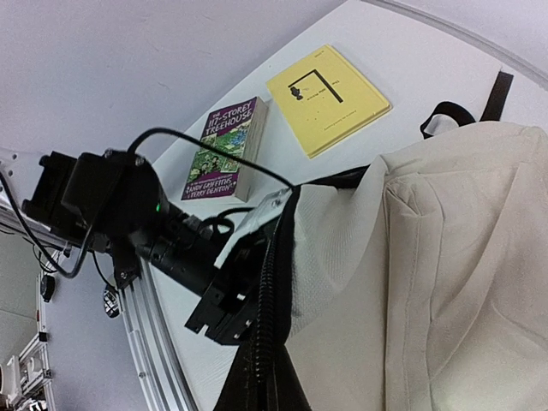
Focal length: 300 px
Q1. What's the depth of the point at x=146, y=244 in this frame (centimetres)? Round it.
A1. 22 cm

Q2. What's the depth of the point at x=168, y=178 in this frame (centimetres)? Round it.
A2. 60 cm

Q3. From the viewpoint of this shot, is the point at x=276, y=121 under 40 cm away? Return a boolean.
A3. false

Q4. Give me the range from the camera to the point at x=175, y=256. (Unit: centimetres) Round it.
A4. 23 cm

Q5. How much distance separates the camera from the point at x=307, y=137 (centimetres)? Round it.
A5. 44 cm

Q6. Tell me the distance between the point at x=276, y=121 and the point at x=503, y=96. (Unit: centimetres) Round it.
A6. 38 cm

